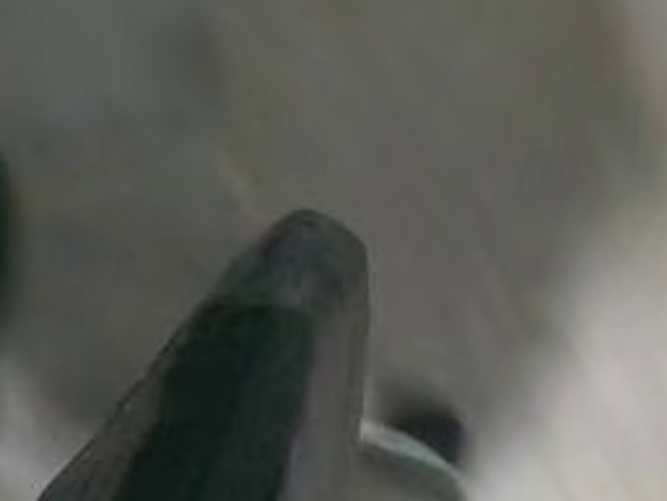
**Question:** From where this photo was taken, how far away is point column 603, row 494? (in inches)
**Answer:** 24.8

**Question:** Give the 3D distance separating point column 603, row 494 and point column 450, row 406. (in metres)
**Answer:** 0.107

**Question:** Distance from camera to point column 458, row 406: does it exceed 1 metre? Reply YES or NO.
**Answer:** NO

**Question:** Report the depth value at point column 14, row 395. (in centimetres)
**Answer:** 66.7

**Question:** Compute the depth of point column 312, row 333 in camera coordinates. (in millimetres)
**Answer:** 76

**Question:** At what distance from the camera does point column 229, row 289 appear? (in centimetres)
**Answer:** 8.4

